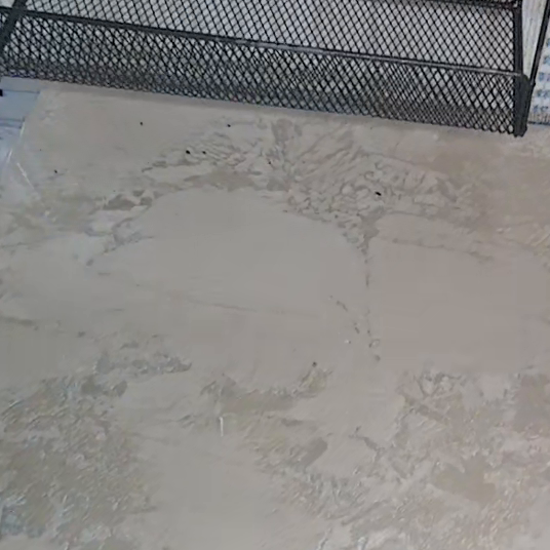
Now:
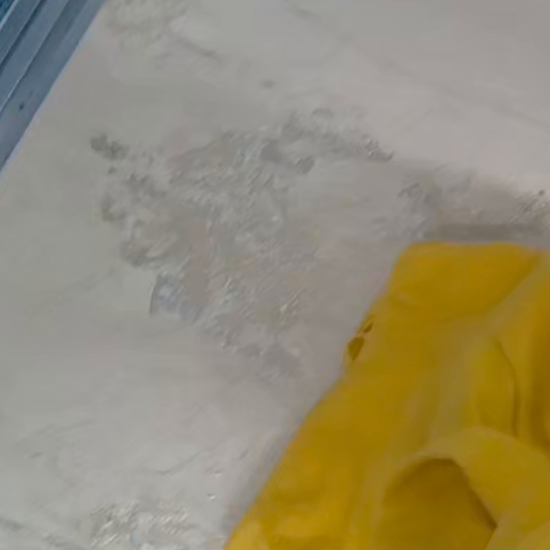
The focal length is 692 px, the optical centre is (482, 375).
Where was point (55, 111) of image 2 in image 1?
out of view
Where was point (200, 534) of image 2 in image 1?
out of view
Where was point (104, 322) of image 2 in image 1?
out of view
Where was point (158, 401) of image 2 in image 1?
out of view
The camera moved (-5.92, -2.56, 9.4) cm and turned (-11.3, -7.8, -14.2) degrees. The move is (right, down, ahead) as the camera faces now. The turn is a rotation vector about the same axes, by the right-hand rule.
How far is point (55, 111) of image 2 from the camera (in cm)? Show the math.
Match in image 1: out of view, so can't triangulate
Estimated depth ≈ 31.9 cm
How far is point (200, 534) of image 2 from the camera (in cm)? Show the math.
Match in image 1: out of view, so can't triangulate
Estimated depth ≈ 26.9 cm
